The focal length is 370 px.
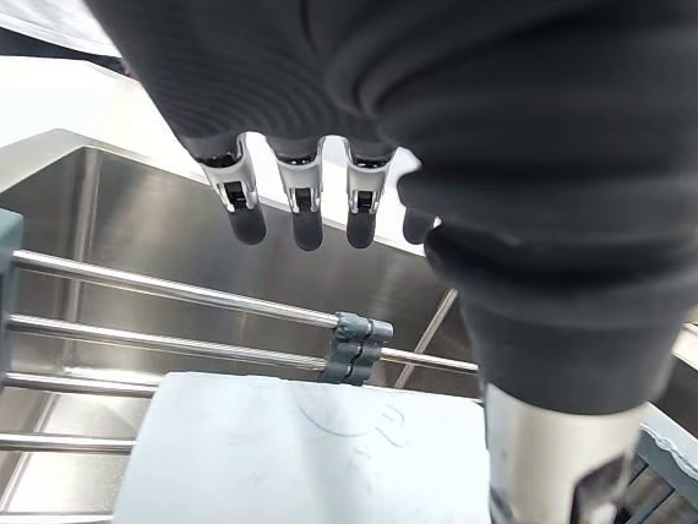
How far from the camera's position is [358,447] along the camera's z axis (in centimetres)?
15.1

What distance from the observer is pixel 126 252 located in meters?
0.311

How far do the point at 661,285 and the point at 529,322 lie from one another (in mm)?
18

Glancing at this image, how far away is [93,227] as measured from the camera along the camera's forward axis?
0.296 m

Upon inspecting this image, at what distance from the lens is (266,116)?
7.6 centimetres

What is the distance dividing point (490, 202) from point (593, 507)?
6.4 cm

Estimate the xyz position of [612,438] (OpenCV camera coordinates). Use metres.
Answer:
(0.046, 0.031, 0.061)

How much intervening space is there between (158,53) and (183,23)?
0.040 feet

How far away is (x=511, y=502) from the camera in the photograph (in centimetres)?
7.3

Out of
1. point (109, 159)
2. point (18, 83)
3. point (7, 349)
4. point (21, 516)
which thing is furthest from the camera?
point (18, 83)

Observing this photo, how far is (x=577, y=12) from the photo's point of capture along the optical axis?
3.6 centimetres

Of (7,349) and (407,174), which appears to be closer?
(407,174)

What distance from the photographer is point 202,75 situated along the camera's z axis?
0.225 feet

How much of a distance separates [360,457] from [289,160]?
0.118 meters

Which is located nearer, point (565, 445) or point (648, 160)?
point (648, 160)

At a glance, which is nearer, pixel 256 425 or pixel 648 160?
pixel 648 160

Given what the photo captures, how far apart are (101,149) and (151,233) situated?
2.70 inches

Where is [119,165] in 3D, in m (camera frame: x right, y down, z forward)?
(-0.174, -0.074, 0.297)

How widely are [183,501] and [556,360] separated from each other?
0.402 feet

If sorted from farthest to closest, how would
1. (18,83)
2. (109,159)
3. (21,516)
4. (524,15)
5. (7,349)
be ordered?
1. (18,83)
2. (109,159)
3. (7,349)
4. (21,516)
5. (524,15)

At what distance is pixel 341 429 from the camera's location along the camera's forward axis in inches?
6.02

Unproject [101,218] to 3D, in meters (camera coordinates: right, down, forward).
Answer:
(-0.187, -0.033, 0.298)

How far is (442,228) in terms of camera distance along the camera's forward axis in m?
0.070
